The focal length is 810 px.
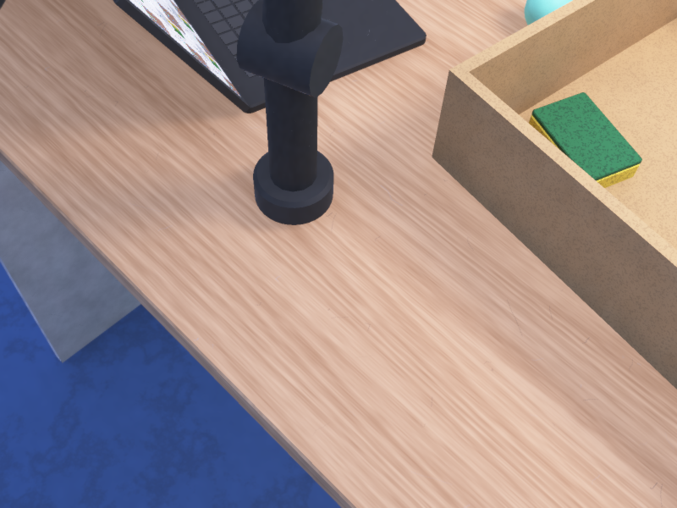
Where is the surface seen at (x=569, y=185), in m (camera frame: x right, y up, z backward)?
(0.190, 0.056, -0.661)

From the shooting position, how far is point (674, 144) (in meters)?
0.831

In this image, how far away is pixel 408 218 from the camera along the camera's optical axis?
0.773 metres

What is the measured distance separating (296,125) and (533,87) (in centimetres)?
28.7

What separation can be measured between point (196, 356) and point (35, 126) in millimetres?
310

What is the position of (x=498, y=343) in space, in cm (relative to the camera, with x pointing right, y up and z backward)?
(14.0, -7.8, -70.2)

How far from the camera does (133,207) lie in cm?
76.9

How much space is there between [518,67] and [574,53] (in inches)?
3.77

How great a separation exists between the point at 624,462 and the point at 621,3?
45.7 centimetres

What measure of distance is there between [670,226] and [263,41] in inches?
17.04

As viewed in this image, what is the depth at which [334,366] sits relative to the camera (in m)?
0.685

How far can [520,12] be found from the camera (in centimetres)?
94.0

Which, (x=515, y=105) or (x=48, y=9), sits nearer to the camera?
(x=515, y=105)

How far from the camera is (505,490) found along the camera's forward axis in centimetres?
63.2

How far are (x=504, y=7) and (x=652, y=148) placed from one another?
9.86 inches

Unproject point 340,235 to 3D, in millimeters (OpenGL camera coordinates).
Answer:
(2, 17, -759)

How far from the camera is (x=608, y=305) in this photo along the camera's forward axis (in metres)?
0.702

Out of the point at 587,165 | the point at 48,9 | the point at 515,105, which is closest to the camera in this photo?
the point at 587,165

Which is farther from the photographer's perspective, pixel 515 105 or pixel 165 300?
pixel 515 105

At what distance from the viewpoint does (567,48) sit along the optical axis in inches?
31.85

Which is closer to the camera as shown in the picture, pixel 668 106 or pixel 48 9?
pixel 668 106

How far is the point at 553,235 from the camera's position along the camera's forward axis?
2.344ft

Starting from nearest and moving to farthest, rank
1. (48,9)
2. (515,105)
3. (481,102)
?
(481,102)
(515,105)
(48,9)
